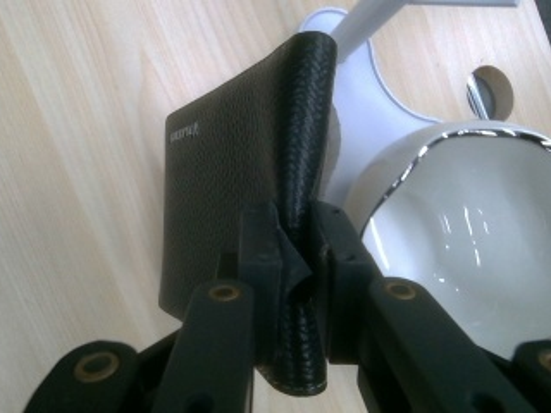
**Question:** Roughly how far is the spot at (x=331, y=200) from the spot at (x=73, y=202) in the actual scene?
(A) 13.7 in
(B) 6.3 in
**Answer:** (B) 6.3 in

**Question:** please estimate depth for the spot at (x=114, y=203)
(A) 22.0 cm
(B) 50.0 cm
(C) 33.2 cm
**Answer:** (A) 22.0 cm

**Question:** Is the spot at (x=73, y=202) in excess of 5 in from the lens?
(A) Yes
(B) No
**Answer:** (A) Yes

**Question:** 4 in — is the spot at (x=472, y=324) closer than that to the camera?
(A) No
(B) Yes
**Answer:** (A) No

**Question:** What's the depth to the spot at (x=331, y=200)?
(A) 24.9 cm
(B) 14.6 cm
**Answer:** (A) 24.9 cm

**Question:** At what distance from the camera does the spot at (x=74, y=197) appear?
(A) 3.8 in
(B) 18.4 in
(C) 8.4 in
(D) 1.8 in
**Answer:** (C) 8.4 in

